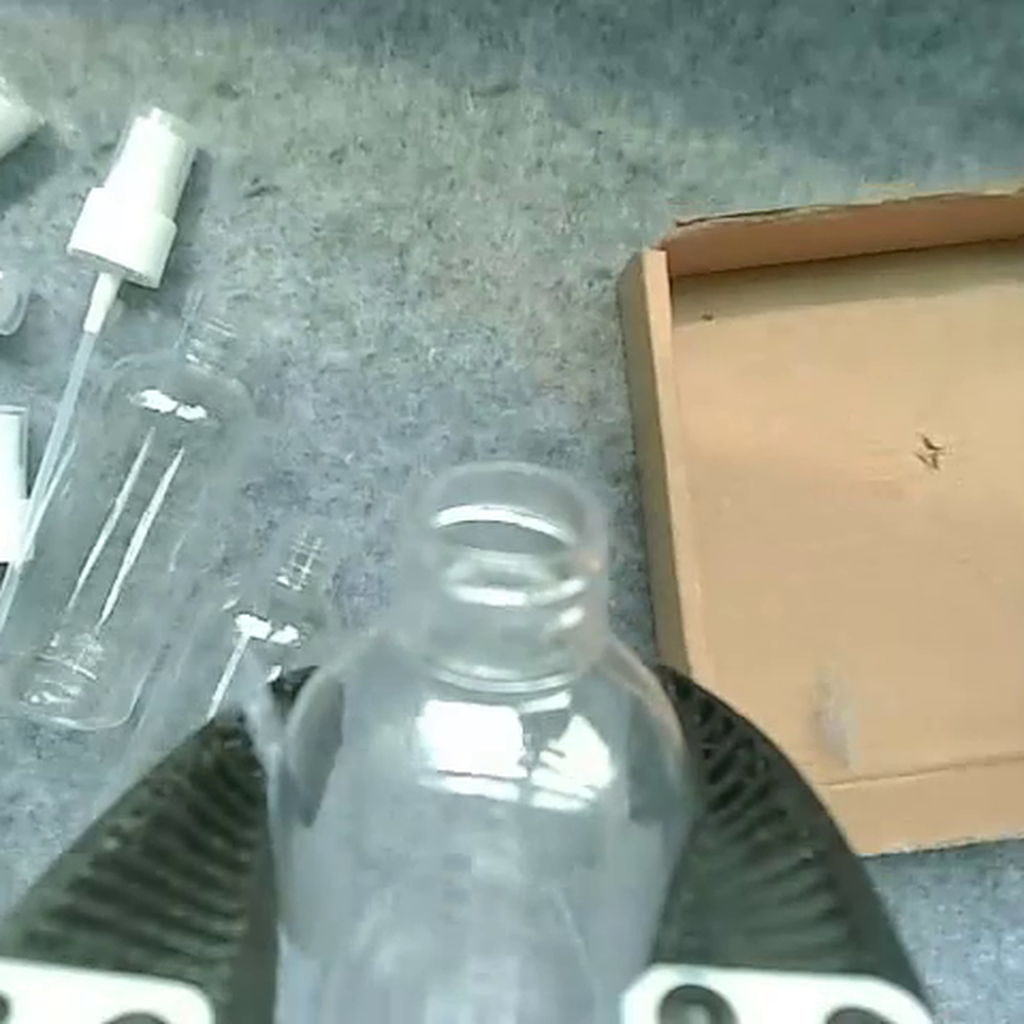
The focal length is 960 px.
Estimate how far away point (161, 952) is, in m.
0.082
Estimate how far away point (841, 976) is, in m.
0.077
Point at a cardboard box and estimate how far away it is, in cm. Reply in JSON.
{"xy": [886, 491], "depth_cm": 26.4}
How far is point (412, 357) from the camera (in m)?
0.260
